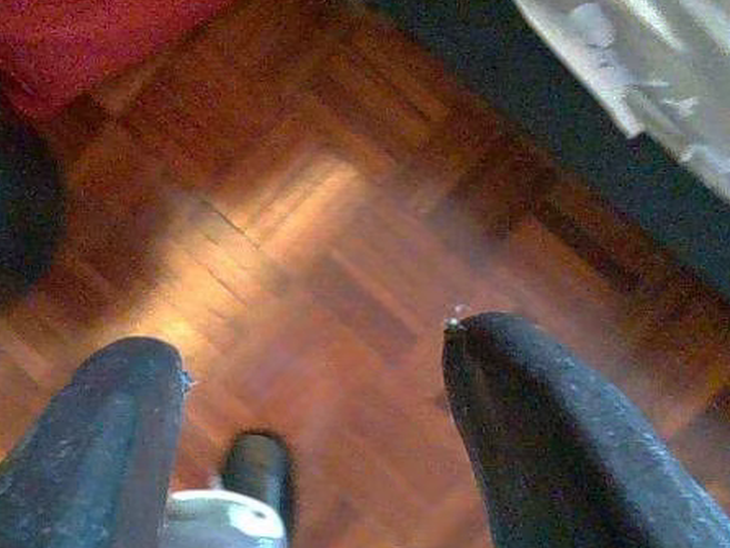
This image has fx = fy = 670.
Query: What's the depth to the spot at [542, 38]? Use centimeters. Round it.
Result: About 48 cm
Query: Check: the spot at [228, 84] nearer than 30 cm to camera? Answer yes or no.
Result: No
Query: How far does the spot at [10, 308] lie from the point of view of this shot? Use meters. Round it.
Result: About 0.62 m
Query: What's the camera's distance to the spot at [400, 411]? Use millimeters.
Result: About 627 mm
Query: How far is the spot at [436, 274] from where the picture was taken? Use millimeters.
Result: About 639 mm
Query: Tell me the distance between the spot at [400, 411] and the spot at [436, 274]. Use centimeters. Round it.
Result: About 14 cm
